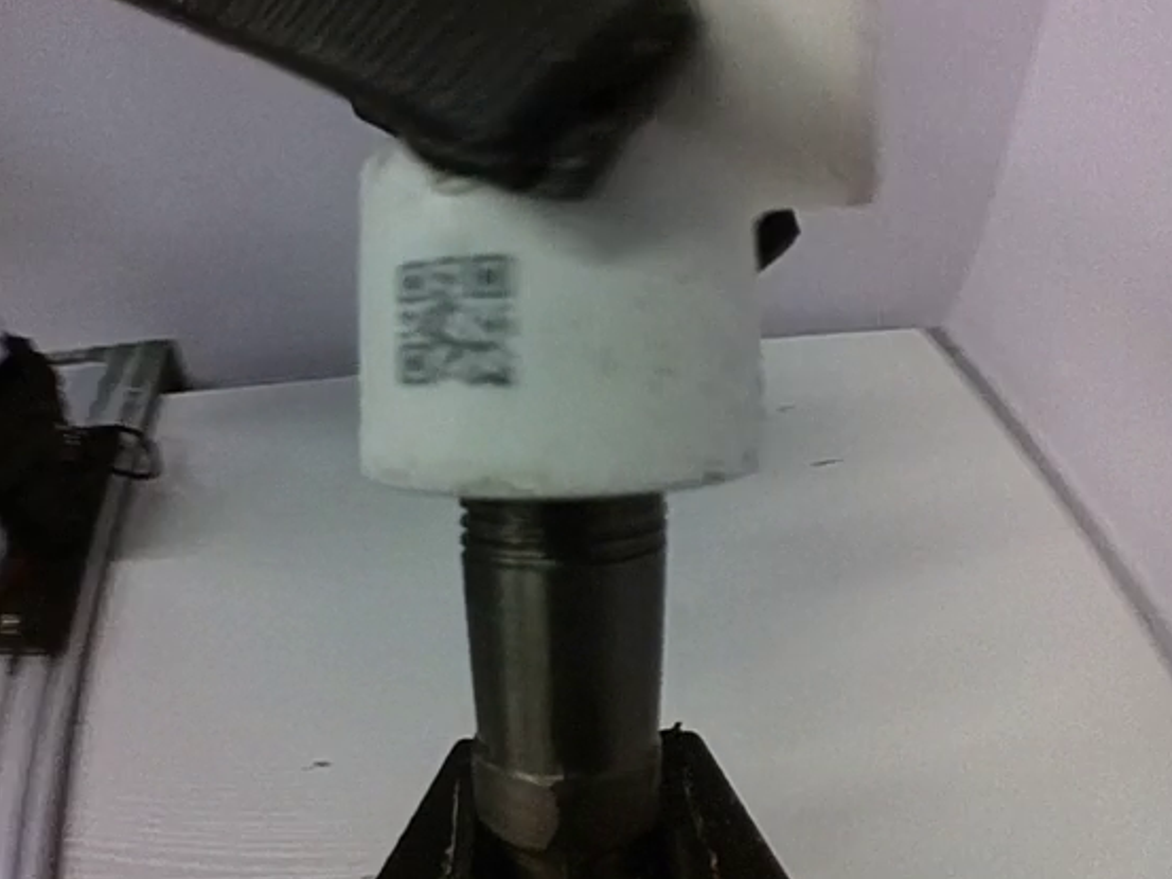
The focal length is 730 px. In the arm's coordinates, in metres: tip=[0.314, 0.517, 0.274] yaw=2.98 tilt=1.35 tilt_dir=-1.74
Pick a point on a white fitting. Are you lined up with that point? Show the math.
White fitting: pixel (562, 348)
Where the gripper would land, going straight down: (590, 766)
Error right in the image ≈ -0.007 m
Error up in the image ≈ 0.004 m
Image right, in the arm's axes = (cos(yaw), sin(yaw)) = (cos(2.98), sin(2.98)) = (-0.987, 0.161)
Image up, in the arm's axes = (-sin(yaw), cos(yaw)) = (-0.161, -0.987)
Move = error right · image right + error up · image up = -0.007 · (-0.987, 0.161) + 0.004 · (-0.161, -0.987) = (0.006, -0.005) m
New position = tip + move = (0.314, 0.517) + (0.006, -0.005) = (0.320, 0.512) m
Distance to move = √(0.006² + (-0.005)²) = 0.008 m
Lined up (within 0.02 m)? 0.008 < 0.02, so yes
